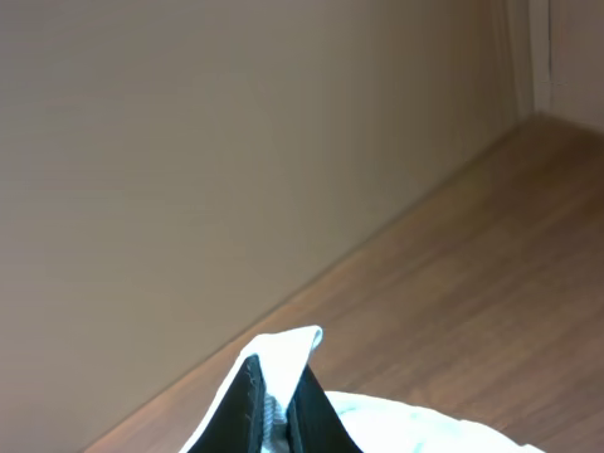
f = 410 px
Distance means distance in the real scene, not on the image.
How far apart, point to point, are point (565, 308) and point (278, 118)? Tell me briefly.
approx 18.2 inches
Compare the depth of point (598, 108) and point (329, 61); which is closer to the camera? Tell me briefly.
point (329, 61)
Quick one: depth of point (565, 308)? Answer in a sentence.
The depth is 21.7 inches.
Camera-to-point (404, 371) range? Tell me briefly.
About 23.8 inches.
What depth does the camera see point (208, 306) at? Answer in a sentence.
Point (208, 306) sits about 28.9 inches away.
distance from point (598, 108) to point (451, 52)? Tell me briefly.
Estimated: 10.6 inches.
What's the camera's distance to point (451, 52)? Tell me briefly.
Roughly 24.8 inches from the viewpoint.
